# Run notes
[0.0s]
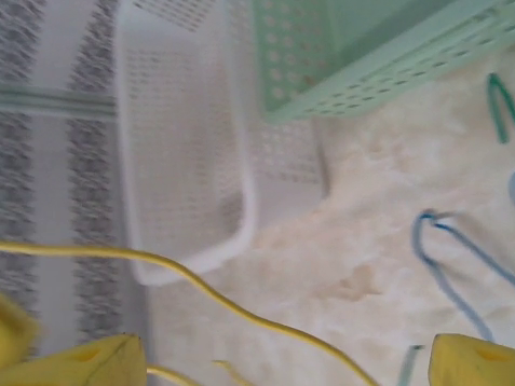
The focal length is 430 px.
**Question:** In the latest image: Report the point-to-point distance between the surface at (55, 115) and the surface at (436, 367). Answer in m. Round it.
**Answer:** 0.89 m

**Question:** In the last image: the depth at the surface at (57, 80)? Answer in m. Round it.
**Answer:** 0.80 m

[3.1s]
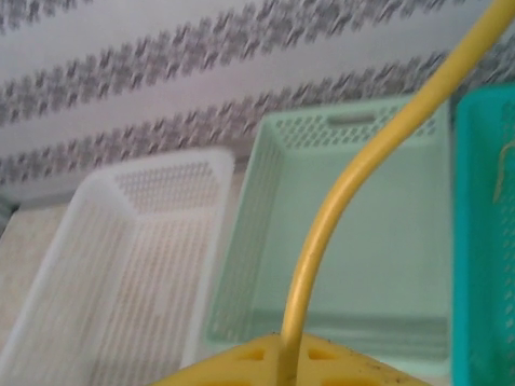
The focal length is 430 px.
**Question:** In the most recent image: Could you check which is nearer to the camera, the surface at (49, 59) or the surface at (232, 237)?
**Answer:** the surface at (232, 237)

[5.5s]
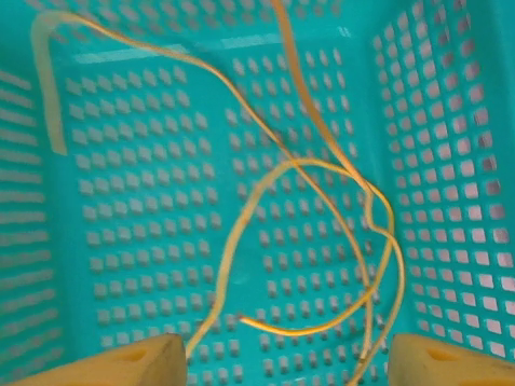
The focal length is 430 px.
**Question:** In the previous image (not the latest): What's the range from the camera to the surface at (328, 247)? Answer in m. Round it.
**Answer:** 0.55 m

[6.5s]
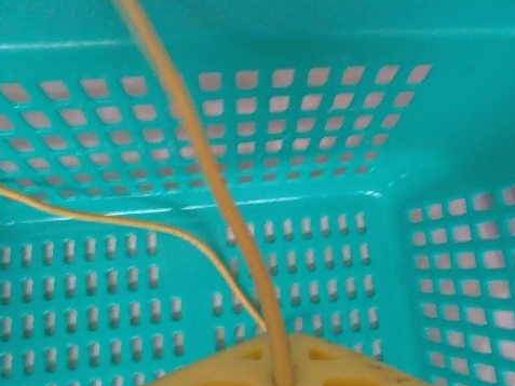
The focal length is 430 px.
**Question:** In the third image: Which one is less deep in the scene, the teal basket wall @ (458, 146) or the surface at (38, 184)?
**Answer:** the teal basket wall @ (458, 146)

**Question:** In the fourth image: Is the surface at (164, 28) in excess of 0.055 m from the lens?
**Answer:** yes

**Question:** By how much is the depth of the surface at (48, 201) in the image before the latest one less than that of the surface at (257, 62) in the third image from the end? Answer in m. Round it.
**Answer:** 0.33 m

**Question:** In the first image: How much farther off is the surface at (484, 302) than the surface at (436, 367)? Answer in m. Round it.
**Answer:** 0.16 m

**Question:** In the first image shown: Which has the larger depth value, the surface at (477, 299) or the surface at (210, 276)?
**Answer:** the surface at (210, 276)

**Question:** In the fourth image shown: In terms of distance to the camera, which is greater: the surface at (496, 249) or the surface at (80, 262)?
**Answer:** the surface at (80, 262)

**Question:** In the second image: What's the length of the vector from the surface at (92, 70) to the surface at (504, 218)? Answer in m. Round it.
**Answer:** 0.57 m

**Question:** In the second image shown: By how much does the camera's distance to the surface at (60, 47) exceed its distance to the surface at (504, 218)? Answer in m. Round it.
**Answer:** 0.12 m

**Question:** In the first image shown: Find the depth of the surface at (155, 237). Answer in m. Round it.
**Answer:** 0.49 m

